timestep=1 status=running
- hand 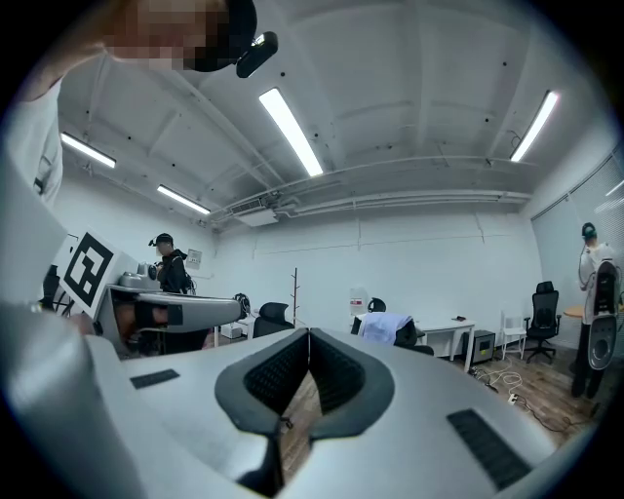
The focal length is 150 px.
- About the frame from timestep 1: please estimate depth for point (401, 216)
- I'd estimate 242cm.
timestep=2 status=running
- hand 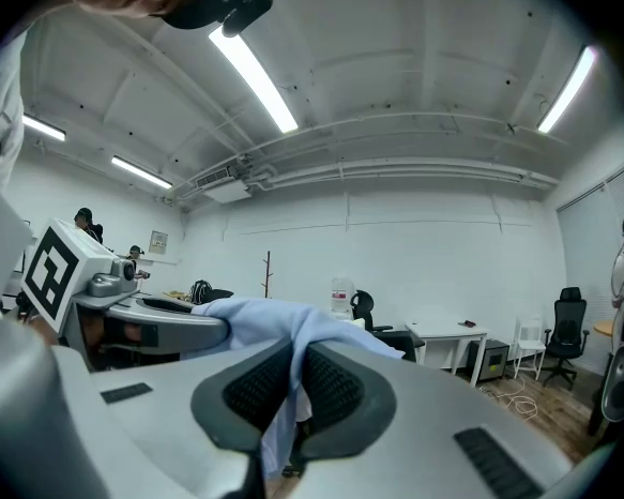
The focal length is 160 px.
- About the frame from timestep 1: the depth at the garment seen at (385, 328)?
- It's 50cm away.
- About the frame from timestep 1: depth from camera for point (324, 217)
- That's 299cm.
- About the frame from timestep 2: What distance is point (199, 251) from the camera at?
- Its depth is about 318cm.
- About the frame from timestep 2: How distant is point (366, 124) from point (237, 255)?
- I get 304cm.
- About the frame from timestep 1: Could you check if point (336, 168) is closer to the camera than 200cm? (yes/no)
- no
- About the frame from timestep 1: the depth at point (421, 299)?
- About 197cm.
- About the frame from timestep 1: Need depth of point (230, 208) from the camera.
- It's 284cm away.
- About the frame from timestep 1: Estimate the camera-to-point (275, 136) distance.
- Point (275, 136) sits about 192cm away.
